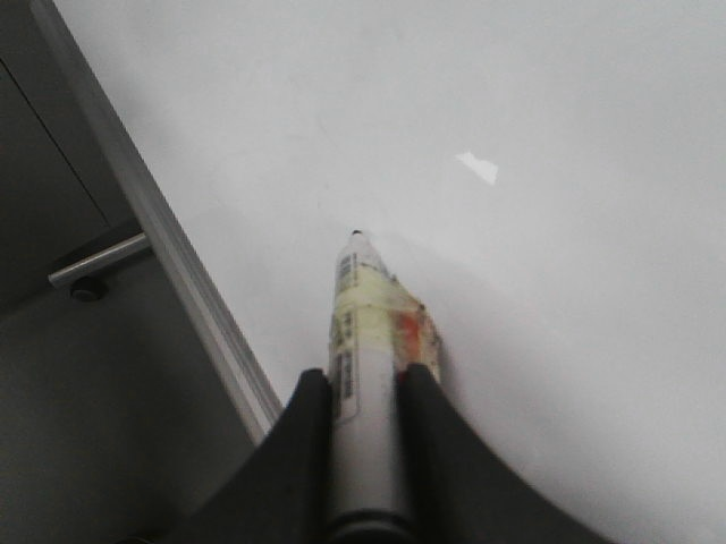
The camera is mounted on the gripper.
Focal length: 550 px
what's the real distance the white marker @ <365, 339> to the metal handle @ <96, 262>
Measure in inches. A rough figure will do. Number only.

53

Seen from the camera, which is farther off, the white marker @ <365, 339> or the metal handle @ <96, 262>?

metal handle

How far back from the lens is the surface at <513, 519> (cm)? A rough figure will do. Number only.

6

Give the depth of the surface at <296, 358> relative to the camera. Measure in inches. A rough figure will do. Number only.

8

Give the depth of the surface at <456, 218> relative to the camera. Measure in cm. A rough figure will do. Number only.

17

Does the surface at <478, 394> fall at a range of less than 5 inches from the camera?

No

